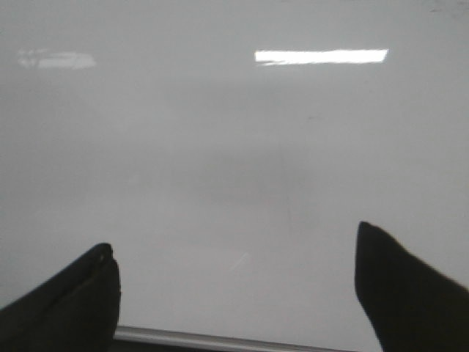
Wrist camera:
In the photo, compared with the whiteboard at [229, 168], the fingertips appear lower.
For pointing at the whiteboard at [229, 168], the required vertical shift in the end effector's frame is down.
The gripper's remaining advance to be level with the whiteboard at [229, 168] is 22.5cm.
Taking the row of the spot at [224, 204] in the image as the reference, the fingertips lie below it.
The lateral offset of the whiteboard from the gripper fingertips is 0.8cm to the left.
